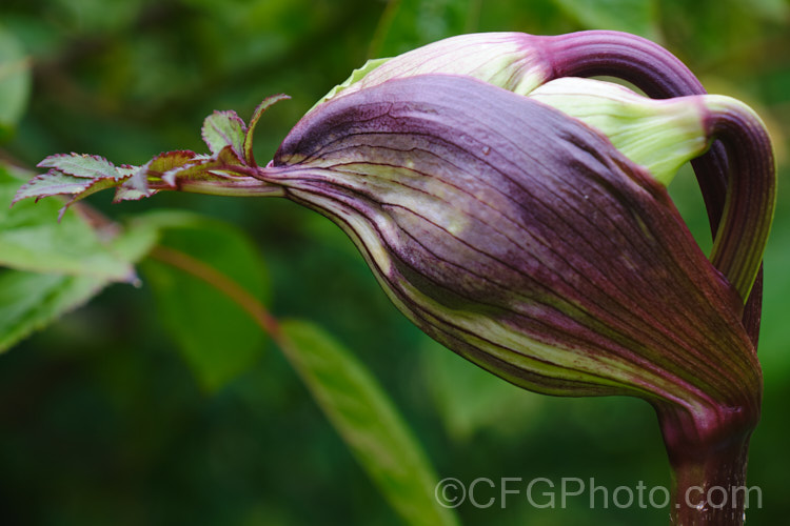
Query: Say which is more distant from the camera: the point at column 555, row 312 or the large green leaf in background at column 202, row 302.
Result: the large green leaf in background at column 202, row 302
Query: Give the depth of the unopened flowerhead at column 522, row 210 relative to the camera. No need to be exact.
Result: 19 cm
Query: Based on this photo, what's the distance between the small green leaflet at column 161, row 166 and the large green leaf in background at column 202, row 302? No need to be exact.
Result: 16 cm
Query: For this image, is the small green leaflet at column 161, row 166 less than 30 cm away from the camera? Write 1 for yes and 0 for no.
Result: 1
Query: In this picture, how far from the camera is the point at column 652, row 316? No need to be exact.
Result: 20 cm
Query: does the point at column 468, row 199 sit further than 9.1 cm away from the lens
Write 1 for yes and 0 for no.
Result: 1
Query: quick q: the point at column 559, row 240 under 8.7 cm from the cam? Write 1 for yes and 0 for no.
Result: 0
